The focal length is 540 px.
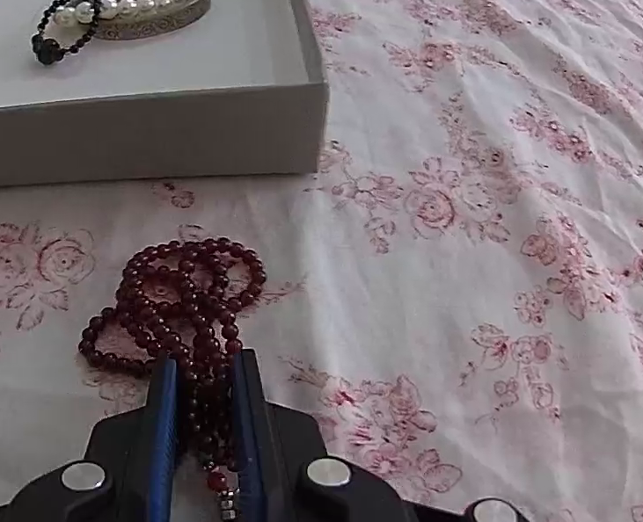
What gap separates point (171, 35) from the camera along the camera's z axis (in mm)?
216

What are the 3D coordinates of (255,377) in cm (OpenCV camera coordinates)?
(-1.3, 2.3, 10.7)

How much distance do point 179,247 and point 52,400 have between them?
0.179ft

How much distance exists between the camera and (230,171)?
165 mm

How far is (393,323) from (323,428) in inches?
1.37

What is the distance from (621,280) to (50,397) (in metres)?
0.174

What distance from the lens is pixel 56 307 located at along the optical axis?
13.4cm

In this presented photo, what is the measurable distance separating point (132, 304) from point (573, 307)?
0.127 meters

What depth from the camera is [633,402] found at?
0.443ft

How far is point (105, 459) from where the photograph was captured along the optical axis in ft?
0.268

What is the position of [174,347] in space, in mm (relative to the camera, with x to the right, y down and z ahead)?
(-35, 21, 126)

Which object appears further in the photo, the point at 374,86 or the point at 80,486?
the point at 374,86

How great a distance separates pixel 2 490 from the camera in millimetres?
103

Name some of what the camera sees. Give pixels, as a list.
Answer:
- dark red bead necklace (184, 292)
- black bead bracelet (65, 19)

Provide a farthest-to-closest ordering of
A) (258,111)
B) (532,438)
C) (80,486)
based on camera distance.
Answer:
(258,111), (532,438), (80,486)

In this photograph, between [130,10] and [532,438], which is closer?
[532,438]

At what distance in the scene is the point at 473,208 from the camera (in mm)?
173

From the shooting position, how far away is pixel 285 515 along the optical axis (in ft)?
0.247
